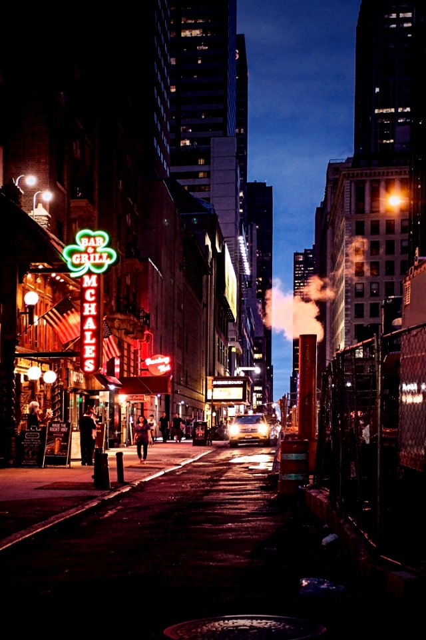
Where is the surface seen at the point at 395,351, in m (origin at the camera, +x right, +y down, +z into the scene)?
(4.29, 0.74, 18.23)

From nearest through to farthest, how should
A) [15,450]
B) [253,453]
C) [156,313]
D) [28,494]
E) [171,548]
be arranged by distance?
[171,548] < [28,494] < [15,450] < [253,453] < [156,313]

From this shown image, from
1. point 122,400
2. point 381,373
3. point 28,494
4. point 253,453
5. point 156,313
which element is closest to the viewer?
point 381,373

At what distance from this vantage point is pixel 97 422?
34562 mm

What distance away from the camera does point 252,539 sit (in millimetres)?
9625

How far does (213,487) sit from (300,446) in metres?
3.55

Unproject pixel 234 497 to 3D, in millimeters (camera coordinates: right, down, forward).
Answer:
(419, 3427, 15047)

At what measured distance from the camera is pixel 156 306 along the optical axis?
2165 inches

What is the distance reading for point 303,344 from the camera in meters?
18.7

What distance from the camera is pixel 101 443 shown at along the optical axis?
31.3m

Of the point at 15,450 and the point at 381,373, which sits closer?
the point at 381,373

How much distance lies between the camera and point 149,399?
45.7 metres

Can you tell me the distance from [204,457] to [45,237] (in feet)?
42.7

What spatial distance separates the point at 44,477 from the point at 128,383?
2243 cm

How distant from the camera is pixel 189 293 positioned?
7631 centimetres

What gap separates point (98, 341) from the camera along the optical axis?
92.0 ft

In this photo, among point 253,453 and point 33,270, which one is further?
point 253,453

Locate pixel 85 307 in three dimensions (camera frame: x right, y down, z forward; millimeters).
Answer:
(-4602, -469, 28016)

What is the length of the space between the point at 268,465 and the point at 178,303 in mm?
43956

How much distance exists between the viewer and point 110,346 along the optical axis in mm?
33562

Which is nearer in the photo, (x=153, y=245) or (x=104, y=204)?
(x=104, y=204)

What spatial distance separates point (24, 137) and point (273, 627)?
26.4 meters

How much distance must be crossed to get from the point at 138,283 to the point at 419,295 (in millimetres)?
39356
